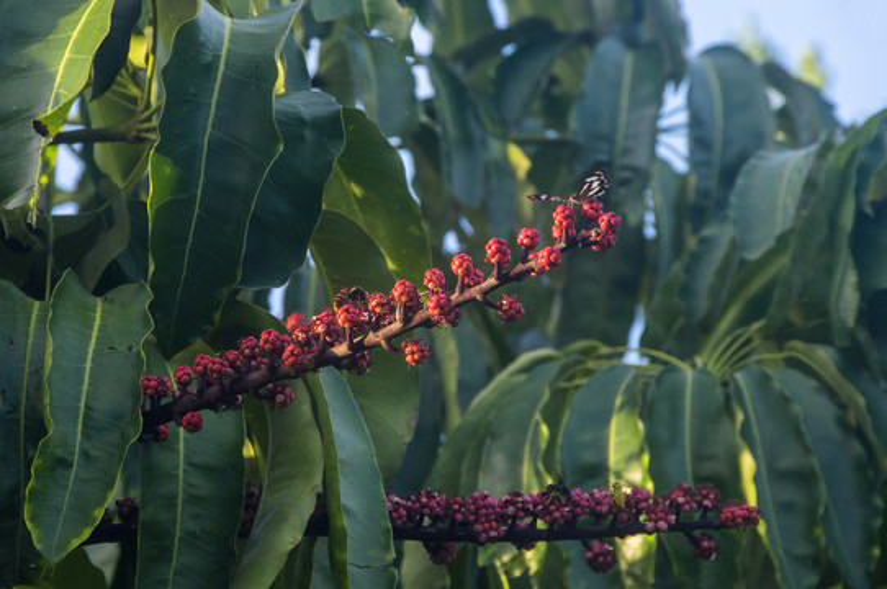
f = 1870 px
the butterfly major axis length: 7 centimetres
the green leaf seen at <87, 409> span across: 8 centimetres
est. distance the clustered red fruit seen at <365, 328> to the butterfly seen at <583, 193>: 22 centimetres
Euclidean distance the branch with berries seen at <522, 517> to the green leaf seen at <87, 409>: 41 centimetres
measured depth of the branch with berries seen at <522, 517>: 174 centimetres
the clustered red fruit seen at <365, 328> camera distance: 156 centimetres
the green leaf seen at <87, 409> span: 24 centimetres
